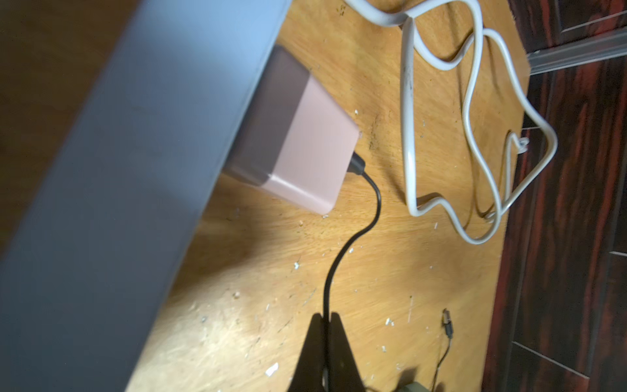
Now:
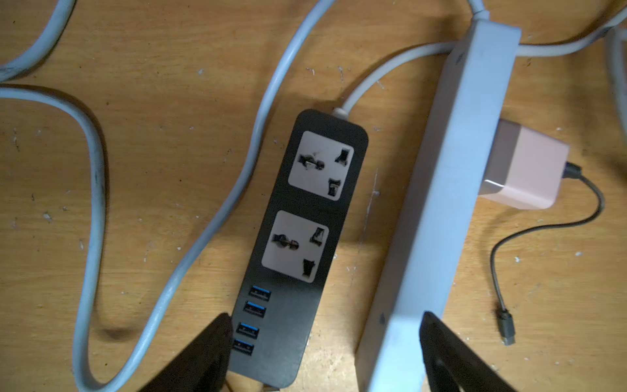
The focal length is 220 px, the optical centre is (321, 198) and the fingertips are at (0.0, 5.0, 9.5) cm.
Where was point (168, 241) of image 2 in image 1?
out of view
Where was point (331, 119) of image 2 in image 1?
out of view
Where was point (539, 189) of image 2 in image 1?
[320, 186]
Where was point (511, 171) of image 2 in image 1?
[284, 152]
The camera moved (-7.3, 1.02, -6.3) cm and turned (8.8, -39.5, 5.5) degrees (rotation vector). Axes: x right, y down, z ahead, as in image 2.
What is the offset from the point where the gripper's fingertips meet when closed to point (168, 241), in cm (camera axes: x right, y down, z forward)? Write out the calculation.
Same point in image 1: out of view, so can't triangulate
Depth ≈ 16.4 cm
Right of the camera ≈ -11.4 cm
Down from the camera ≈ 3.0 cm
Offset = (right, down, depth) - fingertips = (-11.4, 3.0, 16.4) - (0.0, 5.0, 9.5) = (-11.4, -2.0, 6.9) cm
Would the fingertips close on that exact spot? no
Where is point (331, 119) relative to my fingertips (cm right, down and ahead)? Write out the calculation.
Same point in image 1: out of view, so can't triangulate
Depth ≈ 13.9 cm
Right of the camera ≈ 0.7 cm
Down from the camera ≈ -4.6 cm
Offset = (right, down, depth) - fingertips = (0.7, -4.6, 13.9) - (0.0, 5.0, 9.5) = (0.7, -9.6, 4.4) cm
Would the fingertips close on that exact spot? no
